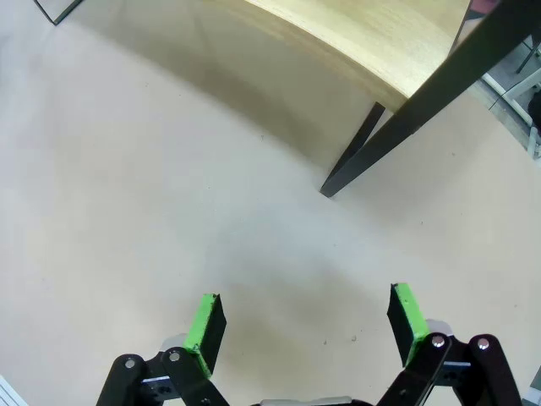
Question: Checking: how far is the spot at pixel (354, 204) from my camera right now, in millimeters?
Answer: 256

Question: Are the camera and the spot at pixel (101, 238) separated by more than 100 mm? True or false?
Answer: true

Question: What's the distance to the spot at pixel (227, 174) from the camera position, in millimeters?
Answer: 260

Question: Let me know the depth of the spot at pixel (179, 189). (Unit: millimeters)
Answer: 258

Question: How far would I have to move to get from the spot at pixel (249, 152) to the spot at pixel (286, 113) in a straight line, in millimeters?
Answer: 49

